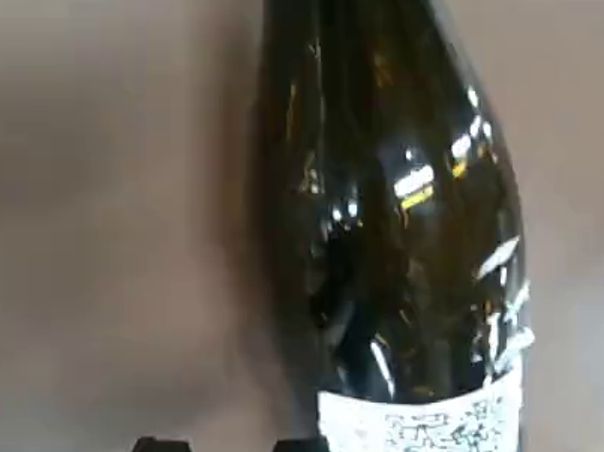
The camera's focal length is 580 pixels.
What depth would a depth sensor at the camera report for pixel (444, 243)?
About 15.3 cm
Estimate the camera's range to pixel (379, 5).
About 14.4 cm
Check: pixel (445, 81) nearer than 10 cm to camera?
No
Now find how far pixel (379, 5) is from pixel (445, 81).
About 2.5 cm
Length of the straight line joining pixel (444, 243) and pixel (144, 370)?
About 11.4 cm
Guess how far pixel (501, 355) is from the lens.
About 16.7 cm
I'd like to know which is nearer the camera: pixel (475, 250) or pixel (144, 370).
Pixel (475, 250)
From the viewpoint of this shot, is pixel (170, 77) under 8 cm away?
No
